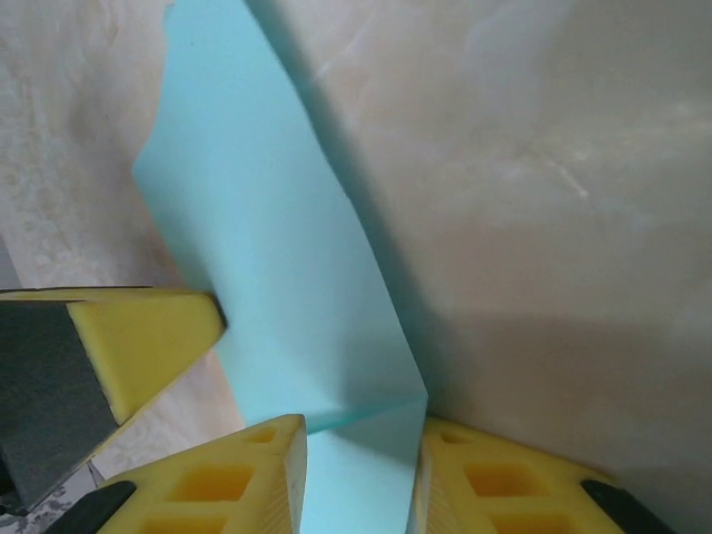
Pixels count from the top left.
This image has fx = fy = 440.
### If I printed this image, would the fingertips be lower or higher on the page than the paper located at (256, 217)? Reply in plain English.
The fingertips are lower in the image.

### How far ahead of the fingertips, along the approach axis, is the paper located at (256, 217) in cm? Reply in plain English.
Along the gripper's pointing direction, the paper lies ahead of the fingertips by 3.3 centimetres.

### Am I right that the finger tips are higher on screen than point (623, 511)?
Yes.

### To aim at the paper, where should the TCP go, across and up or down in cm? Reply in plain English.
For the TCP to aim directly at the paper, the required in-plane correction is 2.5 centimetres left and 3.8 centimetres up.

